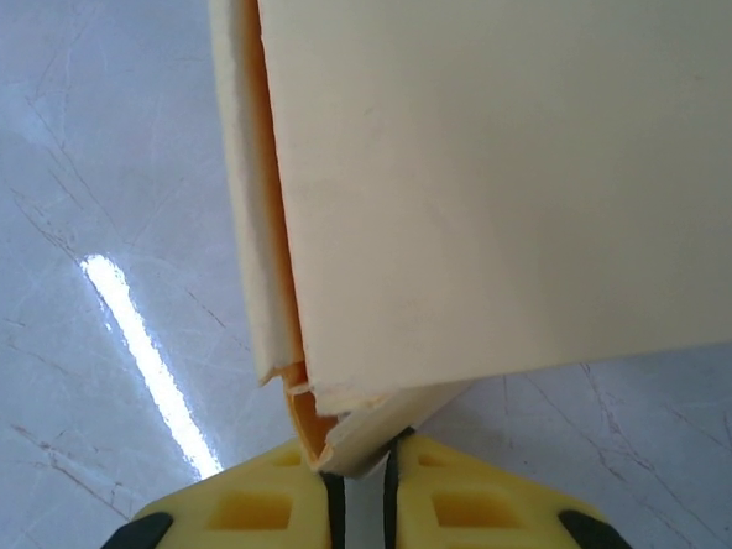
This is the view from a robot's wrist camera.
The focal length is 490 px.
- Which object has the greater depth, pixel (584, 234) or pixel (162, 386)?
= pixel (162, 386)
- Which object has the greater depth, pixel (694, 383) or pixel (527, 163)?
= pixel (694, 383)
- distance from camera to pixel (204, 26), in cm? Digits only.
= 12
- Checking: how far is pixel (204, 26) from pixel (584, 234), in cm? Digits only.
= 10
